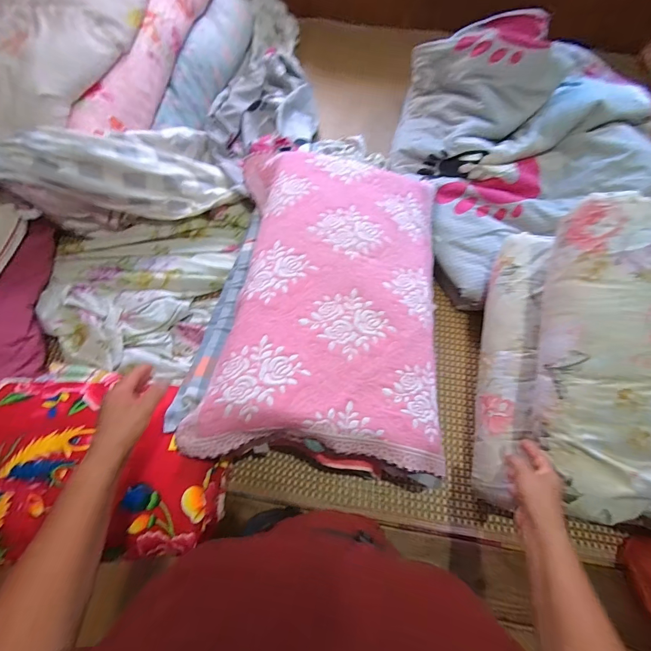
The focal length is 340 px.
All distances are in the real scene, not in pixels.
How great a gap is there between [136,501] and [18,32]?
3.213 feet

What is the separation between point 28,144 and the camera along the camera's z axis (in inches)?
26.52

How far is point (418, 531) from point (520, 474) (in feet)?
0.816

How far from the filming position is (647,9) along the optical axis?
3.854 ft

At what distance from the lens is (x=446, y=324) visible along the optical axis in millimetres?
805

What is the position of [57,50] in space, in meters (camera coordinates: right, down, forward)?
(-0.569, -0.582, 0.714)

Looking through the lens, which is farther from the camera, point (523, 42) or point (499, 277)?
point (523, 42)

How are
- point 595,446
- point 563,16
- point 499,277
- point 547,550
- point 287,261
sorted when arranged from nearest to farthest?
1. point 547,550
2. point 595,446
3. point 287,261
4. point 499,277
5. point 563,16

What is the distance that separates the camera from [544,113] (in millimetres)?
853

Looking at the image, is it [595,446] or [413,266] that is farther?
[413,266]

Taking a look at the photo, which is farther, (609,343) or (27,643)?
(609,343)

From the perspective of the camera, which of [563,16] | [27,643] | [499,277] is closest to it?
[27,643]

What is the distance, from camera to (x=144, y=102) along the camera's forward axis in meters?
0.825

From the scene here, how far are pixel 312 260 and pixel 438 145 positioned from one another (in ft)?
1.745

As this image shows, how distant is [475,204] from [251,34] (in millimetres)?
961

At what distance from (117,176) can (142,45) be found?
0.350 meters

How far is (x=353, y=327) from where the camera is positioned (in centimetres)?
57.8

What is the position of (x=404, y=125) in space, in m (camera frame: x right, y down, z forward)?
(0.230, -0.579, 0.976)

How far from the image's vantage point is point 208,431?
504 mm

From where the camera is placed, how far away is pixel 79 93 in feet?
2.411

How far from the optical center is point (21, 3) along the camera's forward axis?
0.741 meters

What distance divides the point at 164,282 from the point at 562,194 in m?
1.005

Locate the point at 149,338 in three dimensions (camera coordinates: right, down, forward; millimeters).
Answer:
(-394, 28, 753)
